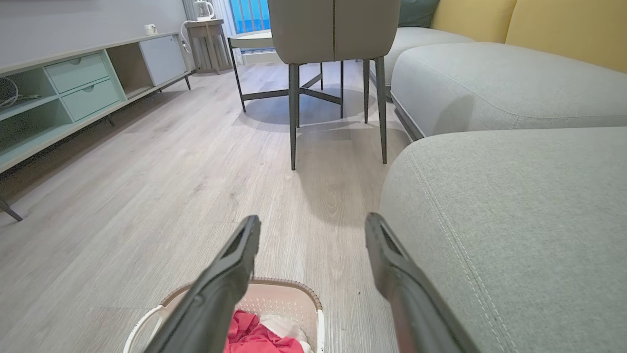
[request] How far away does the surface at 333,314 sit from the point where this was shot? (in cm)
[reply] 56.7
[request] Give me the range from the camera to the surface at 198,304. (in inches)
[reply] 2.7
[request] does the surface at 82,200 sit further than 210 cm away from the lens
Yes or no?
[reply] no
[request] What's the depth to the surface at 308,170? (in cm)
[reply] 108.5
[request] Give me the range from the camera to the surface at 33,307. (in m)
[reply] 0.641
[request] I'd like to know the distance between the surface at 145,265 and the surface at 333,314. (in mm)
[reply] 554
